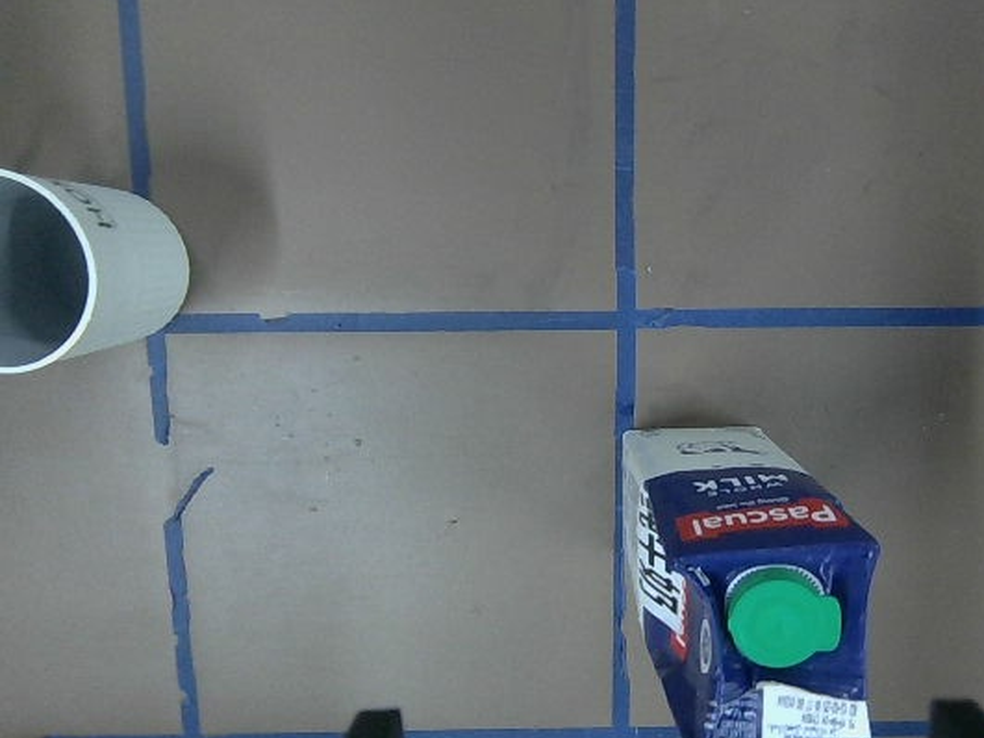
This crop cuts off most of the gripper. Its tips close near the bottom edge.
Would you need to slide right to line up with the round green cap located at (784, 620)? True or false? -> true
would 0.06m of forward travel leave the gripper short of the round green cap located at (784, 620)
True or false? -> true
